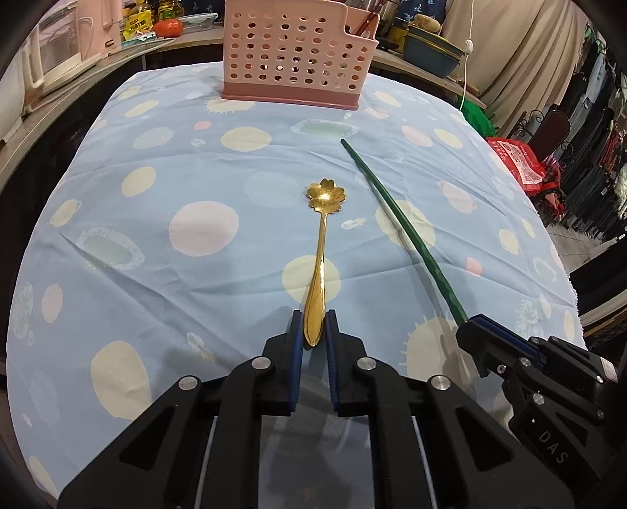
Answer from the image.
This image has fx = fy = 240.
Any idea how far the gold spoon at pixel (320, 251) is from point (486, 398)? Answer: ~16.3 centimetres
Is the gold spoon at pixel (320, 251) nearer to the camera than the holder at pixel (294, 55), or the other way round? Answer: The gold spoon
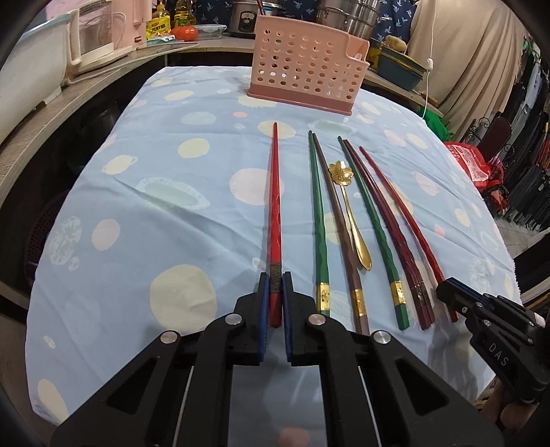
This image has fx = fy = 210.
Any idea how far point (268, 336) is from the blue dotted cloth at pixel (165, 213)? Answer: ~11.8 centimetres
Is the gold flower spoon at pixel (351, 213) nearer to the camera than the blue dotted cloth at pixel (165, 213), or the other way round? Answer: The blue dotted cloth
